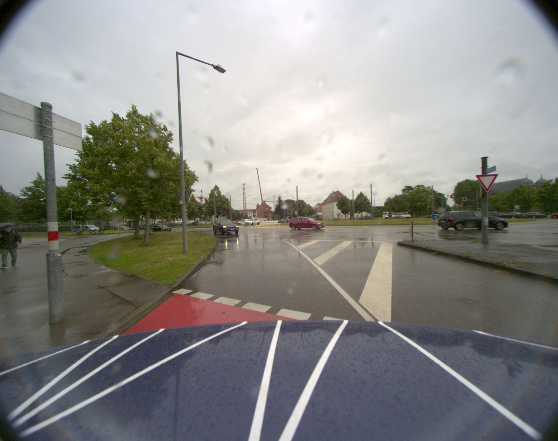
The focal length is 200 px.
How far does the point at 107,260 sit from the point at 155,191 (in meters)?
5.08

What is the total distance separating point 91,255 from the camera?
35.2 ft

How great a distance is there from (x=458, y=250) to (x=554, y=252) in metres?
3.39

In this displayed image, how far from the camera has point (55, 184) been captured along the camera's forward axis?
44.2 metres

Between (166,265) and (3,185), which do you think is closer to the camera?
(166,265)

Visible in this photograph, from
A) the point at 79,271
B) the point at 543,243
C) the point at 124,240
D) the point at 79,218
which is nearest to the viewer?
the point at 79,271

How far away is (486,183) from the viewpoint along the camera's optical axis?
8175 millimetres

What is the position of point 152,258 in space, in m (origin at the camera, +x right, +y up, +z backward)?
(-6.03, -1.70, -9.24)

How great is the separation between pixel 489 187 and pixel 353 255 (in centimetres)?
627

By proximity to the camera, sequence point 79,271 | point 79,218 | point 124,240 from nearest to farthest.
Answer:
point 79,271 → point 124,240 → point 79,218

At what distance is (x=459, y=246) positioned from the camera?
8506 mm

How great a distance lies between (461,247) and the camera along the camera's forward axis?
8413 mm

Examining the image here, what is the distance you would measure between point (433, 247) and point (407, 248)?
3.33 ft

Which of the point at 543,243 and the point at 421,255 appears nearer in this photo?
the point at 421,255

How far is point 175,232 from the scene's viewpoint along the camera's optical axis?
96.8ft

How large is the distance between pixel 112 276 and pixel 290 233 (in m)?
15.7

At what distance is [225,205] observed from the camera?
234 ft

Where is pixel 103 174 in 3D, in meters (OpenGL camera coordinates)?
(-10.93, 2.98, -12.14)

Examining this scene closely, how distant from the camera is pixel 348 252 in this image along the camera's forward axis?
910 cm

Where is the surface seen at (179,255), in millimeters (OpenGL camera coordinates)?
(-4996, -1611, -9741)

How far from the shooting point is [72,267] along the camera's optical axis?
7.92 meters

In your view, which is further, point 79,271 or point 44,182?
point 44,182

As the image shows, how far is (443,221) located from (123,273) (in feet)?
67.4
